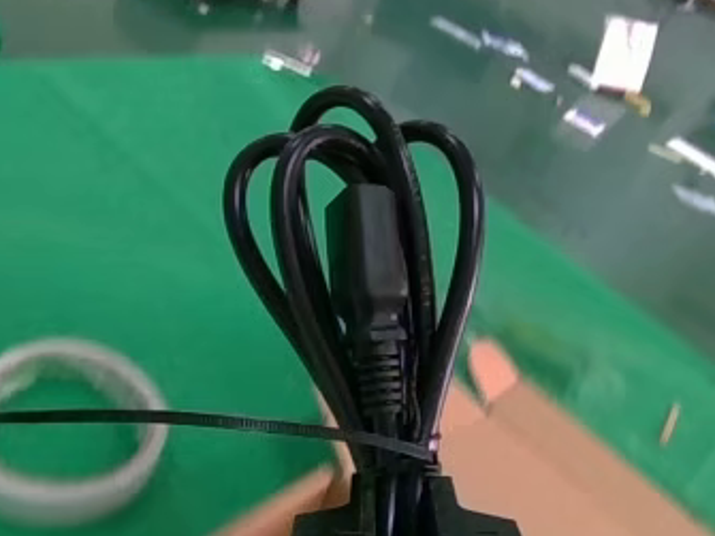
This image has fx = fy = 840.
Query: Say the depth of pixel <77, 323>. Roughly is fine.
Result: Somewhere near 44 centimetres.
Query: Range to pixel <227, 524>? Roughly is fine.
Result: Somewhere near 38 centimetres.
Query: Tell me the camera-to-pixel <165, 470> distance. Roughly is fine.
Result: I'd estimate 39 centimetres.
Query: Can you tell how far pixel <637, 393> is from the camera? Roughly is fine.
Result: Maybe 60 centimetres.
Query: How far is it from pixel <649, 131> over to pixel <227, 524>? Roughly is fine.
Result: About 381 centimetres apart.
